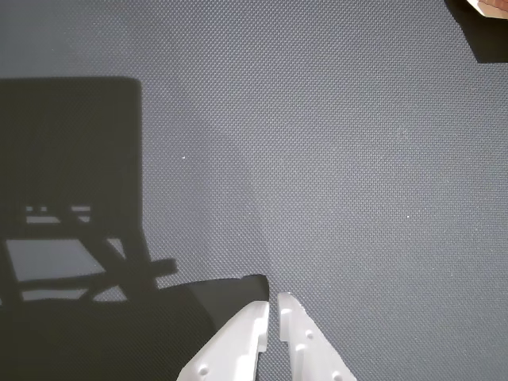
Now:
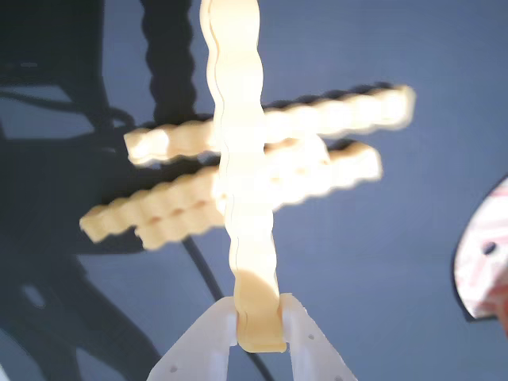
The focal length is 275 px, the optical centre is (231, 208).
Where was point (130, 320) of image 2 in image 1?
out of view
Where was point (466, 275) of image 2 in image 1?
out of view
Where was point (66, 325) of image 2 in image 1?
out of view
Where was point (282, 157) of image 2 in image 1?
out of view
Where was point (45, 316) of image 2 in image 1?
out of view
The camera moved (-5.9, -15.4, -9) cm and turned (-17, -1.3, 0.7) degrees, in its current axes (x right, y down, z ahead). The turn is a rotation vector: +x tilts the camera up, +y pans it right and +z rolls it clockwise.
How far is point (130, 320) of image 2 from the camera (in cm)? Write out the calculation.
Same point in image 1: out of view, so can't triangulate
Depth by eye ≈ 15.0 cm
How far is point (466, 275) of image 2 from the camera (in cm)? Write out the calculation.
Same point in image 1: out of view, so can't triangulate
Depth by eye ≈ 15.3 cm
